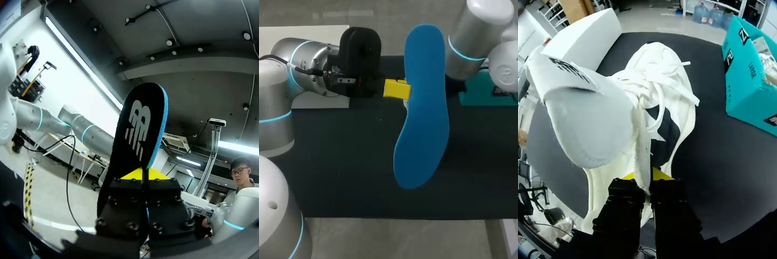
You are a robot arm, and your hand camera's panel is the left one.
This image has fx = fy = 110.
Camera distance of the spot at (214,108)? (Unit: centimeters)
221.8 cm.
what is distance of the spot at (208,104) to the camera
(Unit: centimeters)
227.2 cm.
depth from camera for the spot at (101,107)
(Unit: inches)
129.9 in.
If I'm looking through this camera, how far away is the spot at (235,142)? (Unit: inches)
98.0 in.
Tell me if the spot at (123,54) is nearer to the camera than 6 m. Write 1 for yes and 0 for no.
1
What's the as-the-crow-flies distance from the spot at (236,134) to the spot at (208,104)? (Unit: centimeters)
142.0 cm.
